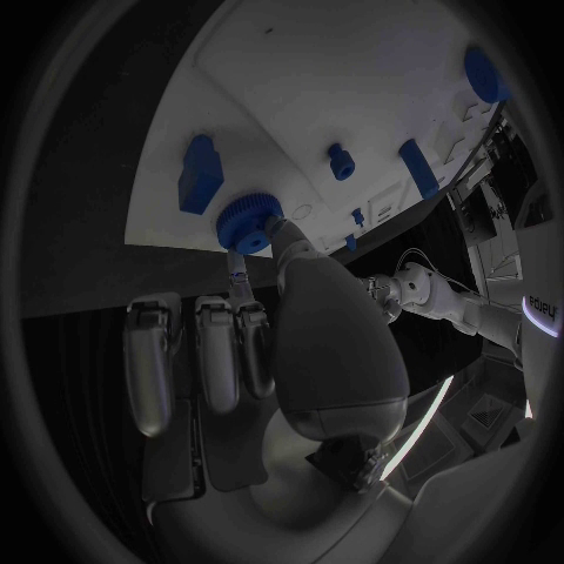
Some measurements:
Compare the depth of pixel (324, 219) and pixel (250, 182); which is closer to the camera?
pixel (250, 182)
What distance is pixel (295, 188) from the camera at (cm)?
12.3 cm
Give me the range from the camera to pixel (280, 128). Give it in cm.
5.9 cm
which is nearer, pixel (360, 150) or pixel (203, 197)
pixel (203, 197)
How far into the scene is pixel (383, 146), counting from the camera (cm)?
8.3 cm
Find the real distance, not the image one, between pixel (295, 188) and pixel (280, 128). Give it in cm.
6.6 cm
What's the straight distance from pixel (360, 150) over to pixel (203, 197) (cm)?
10.0 cm
